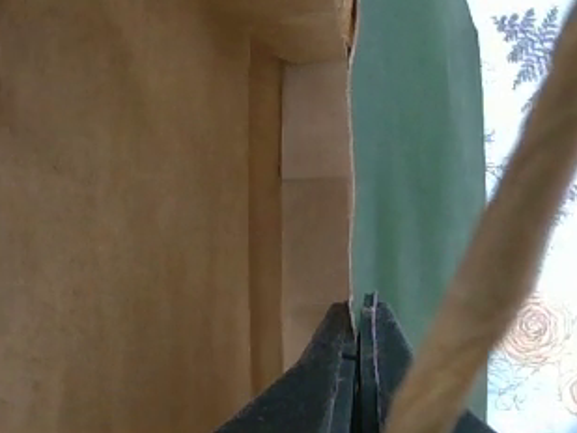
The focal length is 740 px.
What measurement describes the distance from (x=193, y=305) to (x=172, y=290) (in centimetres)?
1.4

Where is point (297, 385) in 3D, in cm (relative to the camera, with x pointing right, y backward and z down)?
(0.1, -9.9, 2.3)

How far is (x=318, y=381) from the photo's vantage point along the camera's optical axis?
0.101m

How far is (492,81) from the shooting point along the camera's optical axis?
378 mm

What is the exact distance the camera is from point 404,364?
10.6 centimetres

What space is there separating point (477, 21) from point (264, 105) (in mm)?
126

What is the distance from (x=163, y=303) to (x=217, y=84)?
9.4 centimetres

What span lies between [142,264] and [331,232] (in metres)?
0.126

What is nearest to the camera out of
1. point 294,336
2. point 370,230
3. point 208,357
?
point 370,230

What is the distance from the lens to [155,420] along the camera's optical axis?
0.253 metres

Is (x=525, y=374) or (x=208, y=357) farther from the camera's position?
(x=525, y=374)

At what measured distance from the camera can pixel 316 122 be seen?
1.189ft

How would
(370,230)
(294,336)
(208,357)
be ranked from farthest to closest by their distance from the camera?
(294,336), (208,357), (370,230)

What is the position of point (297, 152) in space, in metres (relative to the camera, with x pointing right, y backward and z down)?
(0.005, -0.363, -0.032)

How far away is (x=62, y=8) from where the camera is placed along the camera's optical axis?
222mm

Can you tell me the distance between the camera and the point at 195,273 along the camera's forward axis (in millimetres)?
282

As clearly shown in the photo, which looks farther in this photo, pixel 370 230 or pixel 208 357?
pixel 208 357

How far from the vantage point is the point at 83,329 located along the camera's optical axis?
22.5 cm

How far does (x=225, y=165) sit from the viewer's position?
30.7cm

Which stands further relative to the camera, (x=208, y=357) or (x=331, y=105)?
(x=331, y=105)

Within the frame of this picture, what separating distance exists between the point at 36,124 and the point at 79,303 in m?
0.053

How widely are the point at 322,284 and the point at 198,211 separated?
0.092 meters

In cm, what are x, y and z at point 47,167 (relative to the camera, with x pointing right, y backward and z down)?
(-6.8, -21.6, -1.4)
